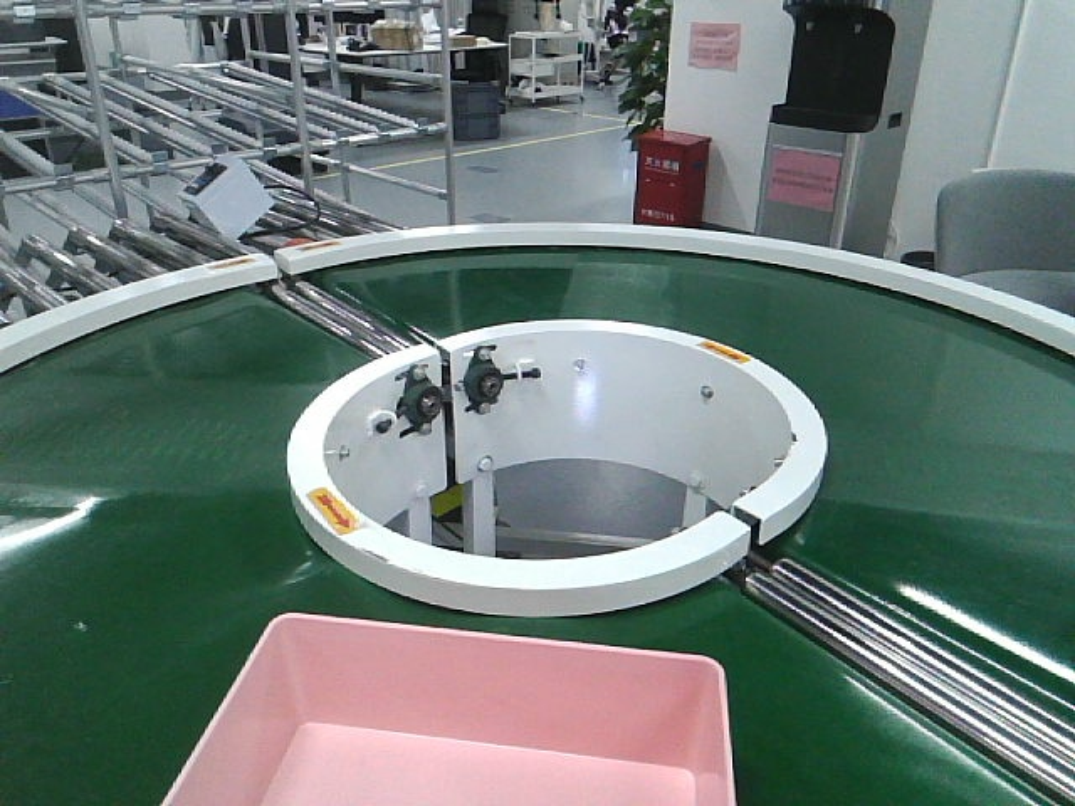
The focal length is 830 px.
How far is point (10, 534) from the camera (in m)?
0.856
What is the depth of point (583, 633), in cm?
73.3
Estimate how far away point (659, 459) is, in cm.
129.0
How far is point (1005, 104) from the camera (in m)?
3.024
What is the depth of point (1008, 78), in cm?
296.8
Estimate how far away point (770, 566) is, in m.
0.838
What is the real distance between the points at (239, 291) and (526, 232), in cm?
58.9
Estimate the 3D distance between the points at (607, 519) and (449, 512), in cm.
51.8
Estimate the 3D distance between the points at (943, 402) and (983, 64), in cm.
253.1
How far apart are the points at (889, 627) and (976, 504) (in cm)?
25.3
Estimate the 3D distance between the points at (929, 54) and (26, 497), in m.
3.553
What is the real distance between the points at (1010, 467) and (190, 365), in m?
1.104
